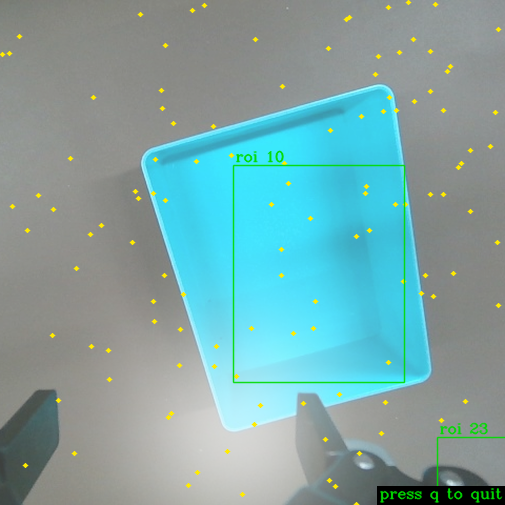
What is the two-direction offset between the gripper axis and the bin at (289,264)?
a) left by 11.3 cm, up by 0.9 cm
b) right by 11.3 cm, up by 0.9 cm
b
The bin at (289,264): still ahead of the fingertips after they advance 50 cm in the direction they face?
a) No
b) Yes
a
